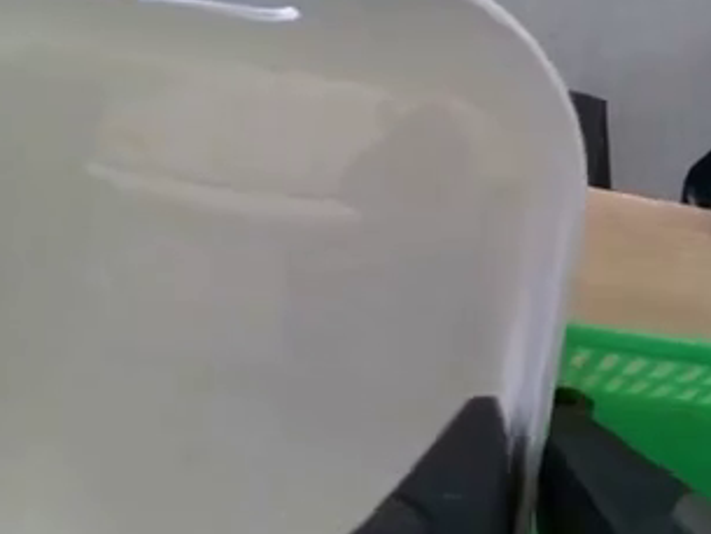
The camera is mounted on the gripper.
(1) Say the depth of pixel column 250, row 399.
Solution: 153 mm
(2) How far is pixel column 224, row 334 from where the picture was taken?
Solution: 155 mm
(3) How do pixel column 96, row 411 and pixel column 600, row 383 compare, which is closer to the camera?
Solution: Pixel column 96, row 411
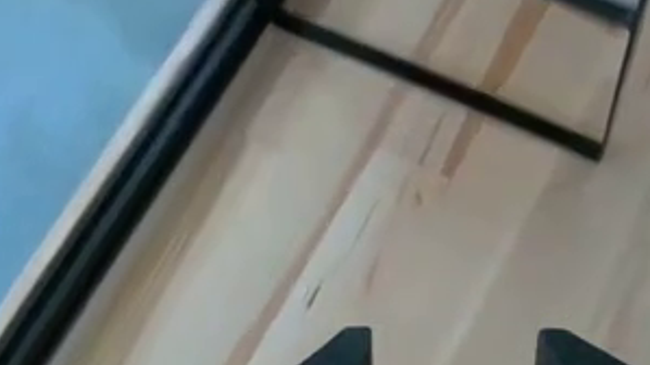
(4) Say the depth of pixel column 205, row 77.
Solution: 407 mm
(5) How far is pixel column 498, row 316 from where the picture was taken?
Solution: 331 mm
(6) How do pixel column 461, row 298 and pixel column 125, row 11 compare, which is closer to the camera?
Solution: Pixel column 461, row 298
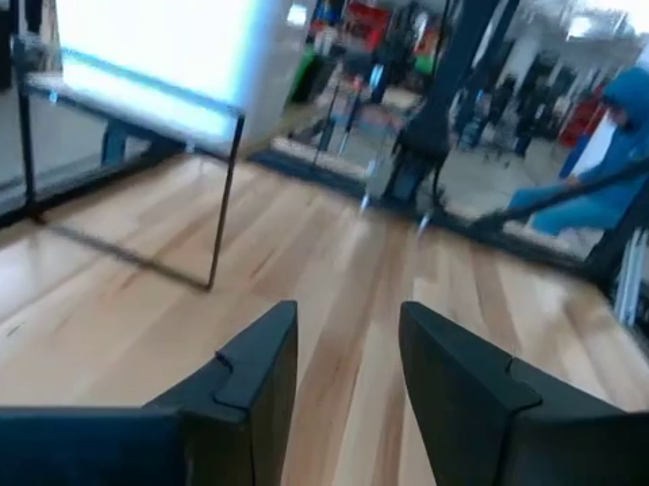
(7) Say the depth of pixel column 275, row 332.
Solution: 85 mm
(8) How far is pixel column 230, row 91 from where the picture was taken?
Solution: 344 mm
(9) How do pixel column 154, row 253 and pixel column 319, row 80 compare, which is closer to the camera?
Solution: Pixel column 154, row 253
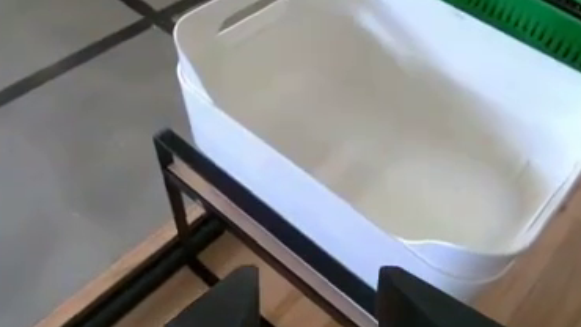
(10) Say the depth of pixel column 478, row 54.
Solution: 322 mm
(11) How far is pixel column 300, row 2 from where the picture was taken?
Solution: 341 mm
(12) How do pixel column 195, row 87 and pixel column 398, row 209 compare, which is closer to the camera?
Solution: Pixel column 195, row 87
